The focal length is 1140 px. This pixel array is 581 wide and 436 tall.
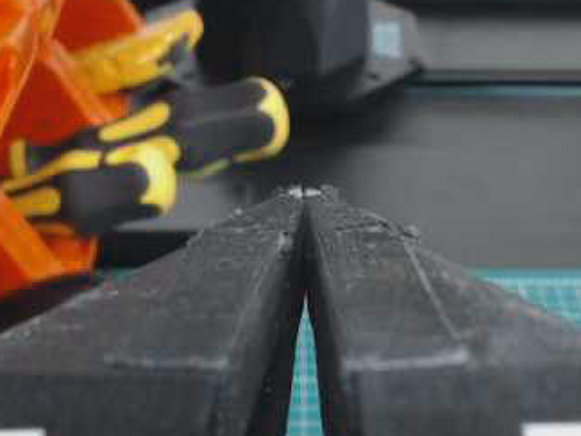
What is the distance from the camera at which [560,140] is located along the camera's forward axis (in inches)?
29.68

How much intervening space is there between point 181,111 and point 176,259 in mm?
276

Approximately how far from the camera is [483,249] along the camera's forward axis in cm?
12.9

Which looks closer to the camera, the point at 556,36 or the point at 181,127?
the point at 181,127

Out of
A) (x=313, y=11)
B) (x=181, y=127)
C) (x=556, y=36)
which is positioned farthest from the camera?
(x=556, y=36)

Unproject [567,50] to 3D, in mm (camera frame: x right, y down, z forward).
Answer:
(214, -129, 869)

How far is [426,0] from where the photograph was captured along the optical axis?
93.2 cm

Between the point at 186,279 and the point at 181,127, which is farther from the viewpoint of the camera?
the point at 181,127

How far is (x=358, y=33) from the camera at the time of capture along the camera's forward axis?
778mm

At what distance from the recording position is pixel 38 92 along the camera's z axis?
41.5cm

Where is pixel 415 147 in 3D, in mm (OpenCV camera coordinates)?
(82, -46, 743)

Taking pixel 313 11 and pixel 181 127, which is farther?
pixel 313 11

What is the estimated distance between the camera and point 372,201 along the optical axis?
68.9 centimetres

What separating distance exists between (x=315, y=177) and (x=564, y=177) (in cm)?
15.7

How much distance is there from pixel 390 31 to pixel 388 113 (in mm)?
80

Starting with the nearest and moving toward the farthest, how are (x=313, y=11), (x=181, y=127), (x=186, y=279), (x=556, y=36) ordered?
(x=186, y=279)
(x=181, y=127)
(x=313, y=11)
(x=556, y=36)

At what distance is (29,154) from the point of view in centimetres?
40.6

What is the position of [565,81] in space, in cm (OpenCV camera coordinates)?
(19.7, -9.8, 80.4)

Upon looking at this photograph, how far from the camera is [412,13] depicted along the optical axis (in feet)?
2.791

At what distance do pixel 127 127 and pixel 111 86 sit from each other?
0.068m

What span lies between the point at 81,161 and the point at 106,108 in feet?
0.299

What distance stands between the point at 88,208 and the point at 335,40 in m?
0.414

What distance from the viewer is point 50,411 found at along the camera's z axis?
0.295ft
